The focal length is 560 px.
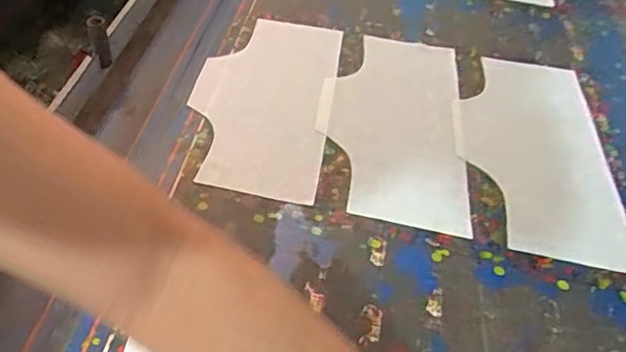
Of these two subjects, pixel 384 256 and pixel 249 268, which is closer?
pixel 249 268

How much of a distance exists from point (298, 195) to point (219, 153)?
0.098 meters

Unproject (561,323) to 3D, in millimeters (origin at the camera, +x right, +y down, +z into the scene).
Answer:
(209, 126, 516)

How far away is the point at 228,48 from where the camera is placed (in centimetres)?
71.0

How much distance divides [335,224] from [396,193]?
0.251 feet

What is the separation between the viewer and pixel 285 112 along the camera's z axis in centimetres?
66.1

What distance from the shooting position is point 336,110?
66.8 centimetres

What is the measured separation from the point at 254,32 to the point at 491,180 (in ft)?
1.168

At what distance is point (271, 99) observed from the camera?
26.53 inches

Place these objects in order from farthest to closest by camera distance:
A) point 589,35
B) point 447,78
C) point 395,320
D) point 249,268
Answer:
1. point 589,35
2. point 447,78
3. point 395,320
4. point 249,268

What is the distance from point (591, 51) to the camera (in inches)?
34.60

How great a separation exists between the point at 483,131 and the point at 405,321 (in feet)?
0.920

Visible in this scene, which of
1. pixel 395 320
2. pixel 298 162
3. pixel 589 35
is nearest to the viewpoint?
pixel 395 320

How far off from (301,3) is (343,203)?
42.8 cm

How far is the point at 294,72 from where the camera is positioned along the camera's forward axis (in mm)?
717

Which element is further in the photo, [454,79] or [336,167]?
[454,79]

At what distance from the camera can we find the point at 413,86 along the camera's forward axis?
0.715 metres

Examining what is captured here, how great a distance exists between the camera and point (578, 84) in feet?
2.571

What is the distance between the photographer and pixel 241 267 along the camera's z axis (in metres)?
0.321

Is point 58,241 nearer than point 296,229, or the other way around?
point 58,241

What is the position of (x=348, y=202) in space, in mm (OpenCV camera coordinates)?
(34, 26, 569)

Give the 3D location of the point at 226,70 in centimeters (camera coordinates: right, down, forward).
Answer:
(-10.9, -13.2, 68.9)

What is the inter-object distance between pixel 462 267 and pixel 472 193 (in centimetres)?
10.8
